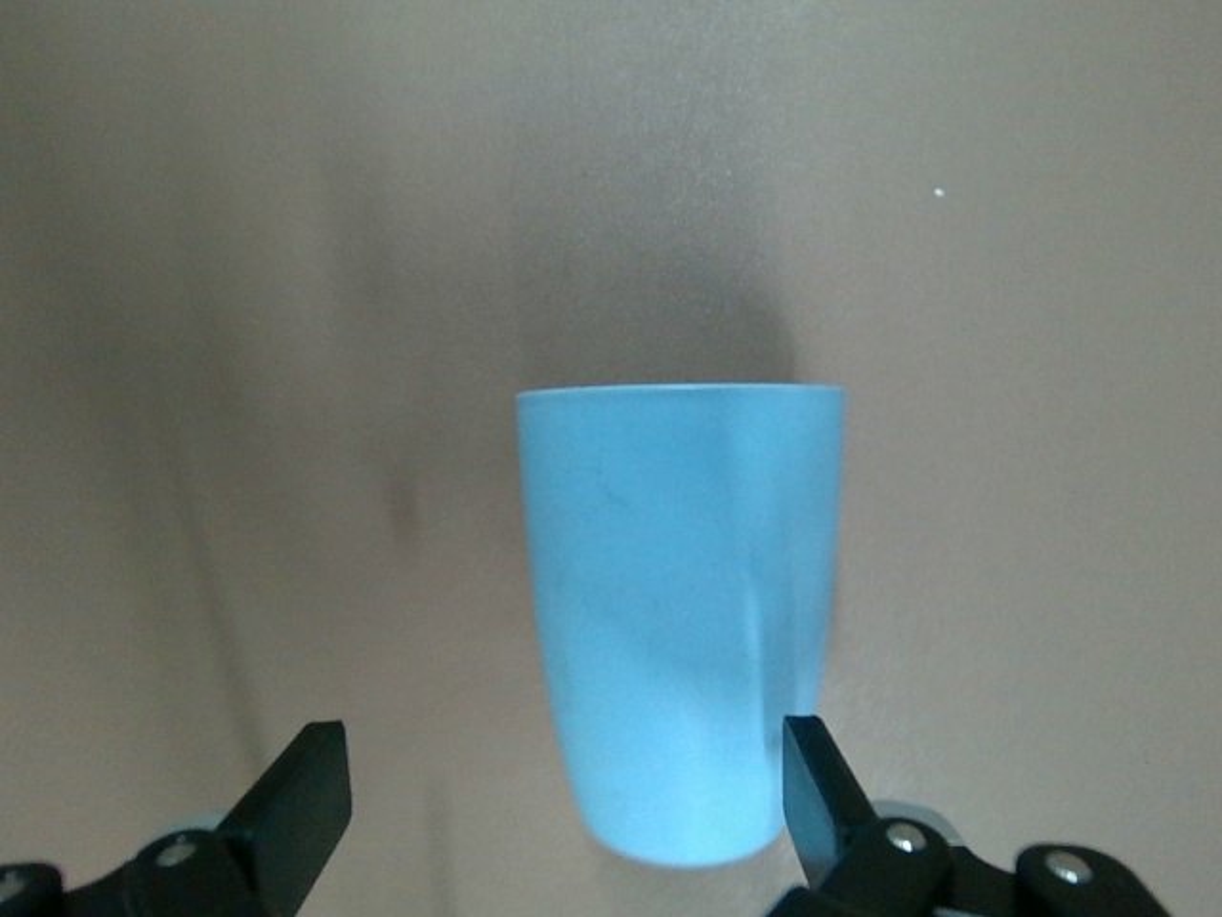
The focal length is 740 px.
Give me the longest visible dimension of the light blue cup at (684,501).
0.105 m
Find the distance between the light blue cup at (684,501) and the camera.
0.148 m
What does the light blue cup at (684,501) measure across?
0.070 m
